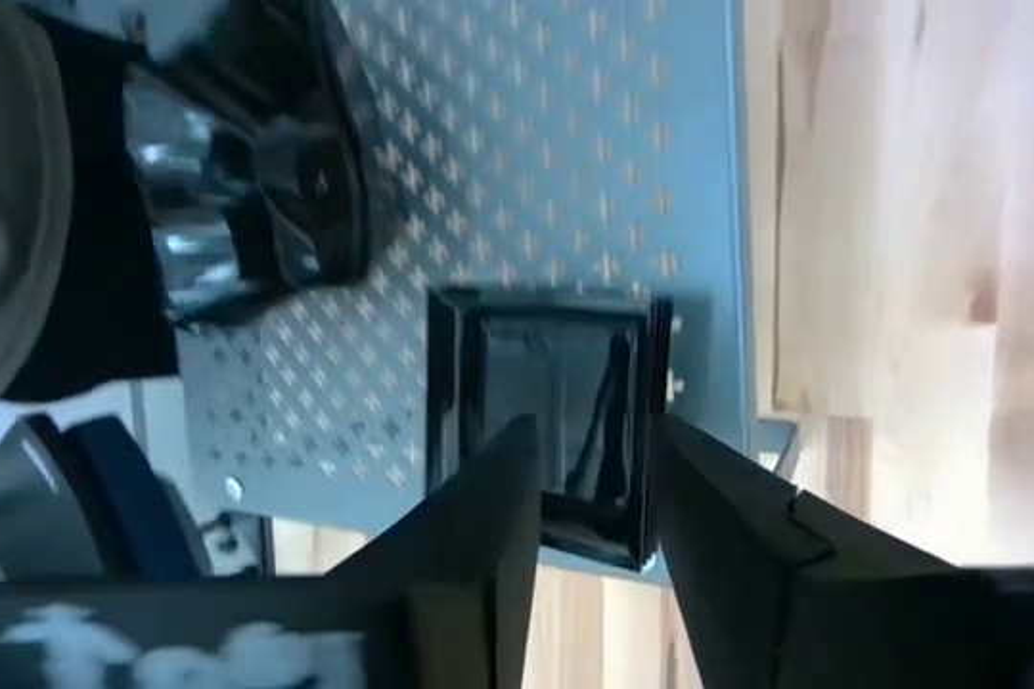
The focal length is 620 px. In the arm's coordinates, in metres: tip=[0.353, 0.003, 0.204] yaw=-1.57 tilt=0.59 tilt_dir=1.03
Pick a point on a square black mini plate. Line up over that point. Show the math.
Square black mini plate: at (554, 355)
Spot straight below the gripper: (700, 399)
Offset right in the image ≈ -0.036 m
Offset up in the image ≈ 0.011 m
Image right, in the arm's axes = (cos(yaw), sin(yaw)) = (cos(-1.57), sin(-1.57)) = (0.001, -1.000)
Image up, in the arm's axes = (-sin(yaw), cos(yaw)) = (1.000, 0.001)
Move = offset right * image right + offset up * image up = -0.036 * (0.001, -1.000) + 0.011 * (1.000, 0.001) = (0.011, 0.036) m
Goal = tip + move = (0.353, 0.003) + (0.011, 0.036) = (0.364, 0.039) m
Length of the move = sqrt(0.011^2 + 0.036^2) = 0.038 m
Already lined up (within 0.02 m)? 0.038 >= 0.02, so no
